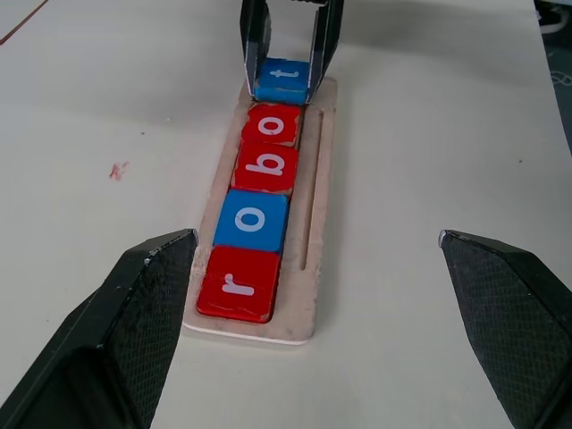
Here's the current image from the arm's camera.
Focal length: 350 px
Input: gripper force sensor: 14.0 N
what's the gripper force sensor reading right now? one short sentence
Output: the gripper force sensor reads 14.0 N.
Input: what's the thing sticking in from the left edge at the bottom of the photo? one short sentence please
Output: it's a black, textured gripper finger.
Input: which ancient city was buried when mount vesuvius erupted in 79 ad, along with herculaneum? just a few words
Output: pompeii, in roman italy
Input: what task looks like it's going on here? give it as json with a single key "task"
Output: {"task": "placing lettered tiles in a row on a wooden tray to spell a word"}
Input: Tell me the distance between the camera and the wooden tray at (321, 178). Reply in plain English.
Output: The depth is 0.184 meters.
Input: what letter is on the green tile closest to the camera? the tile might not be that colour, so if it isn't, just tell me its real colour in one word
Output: red
